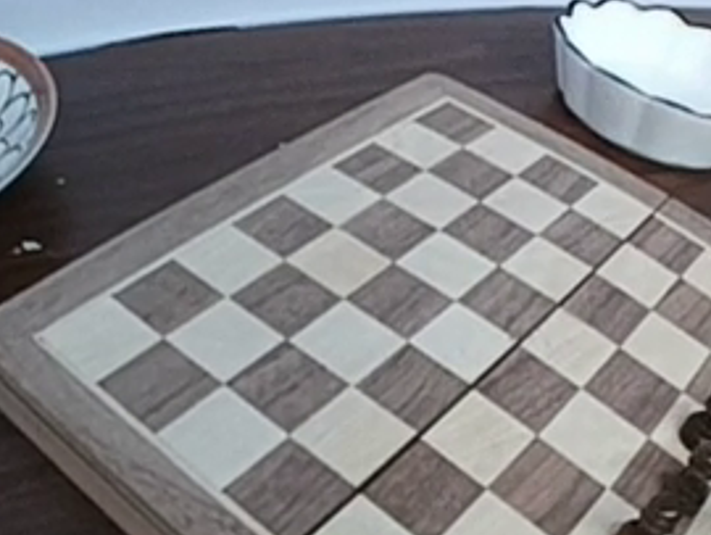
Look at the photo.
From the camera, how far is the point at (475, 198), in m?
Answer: 0.387
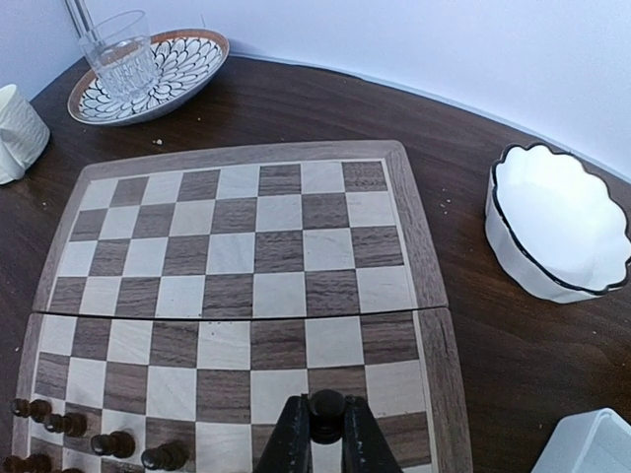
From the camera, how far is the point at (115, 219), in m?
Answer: 0.220
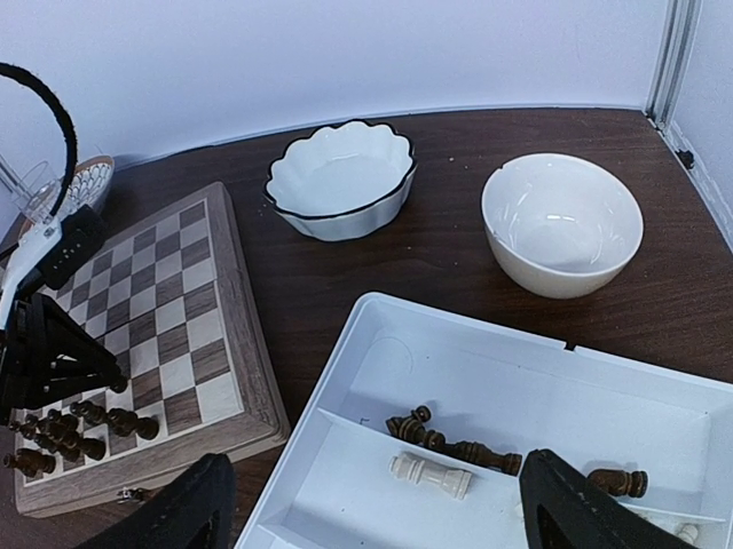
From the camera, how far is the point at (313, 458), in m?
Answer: 0.228
